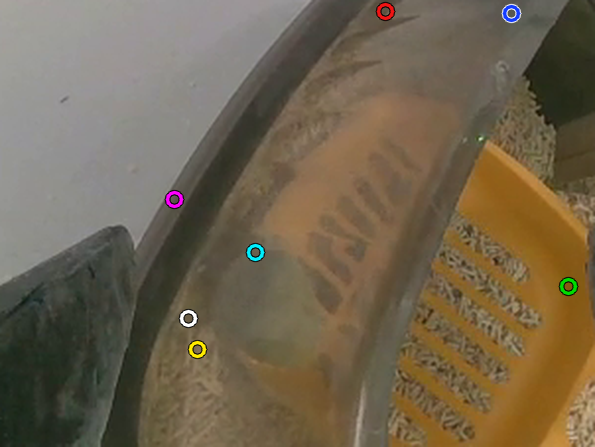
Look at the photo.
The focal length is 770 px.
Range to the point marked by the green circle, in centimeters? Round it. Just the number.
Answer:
25
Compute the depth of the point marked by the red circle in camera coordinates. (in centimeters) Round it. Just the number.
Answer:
21
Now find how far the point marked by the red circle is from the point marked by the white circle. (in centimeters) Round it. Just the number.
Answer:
10
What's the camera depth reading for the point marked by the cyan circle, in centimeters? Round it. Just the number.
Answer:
17
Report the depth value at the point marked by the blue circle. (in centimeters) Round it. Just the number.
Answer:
18
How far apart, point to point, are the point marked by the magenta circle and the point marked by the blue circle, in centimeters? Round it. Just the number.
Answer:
9
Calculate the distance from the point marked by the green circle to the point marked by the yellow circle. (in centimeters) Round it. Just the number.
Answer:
14
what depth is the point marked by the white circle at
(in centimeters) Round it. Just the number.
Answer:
17
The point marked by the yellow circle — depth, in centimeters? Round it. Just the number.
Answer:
16
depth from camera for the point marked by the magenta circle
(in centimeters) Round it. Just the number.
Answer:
18
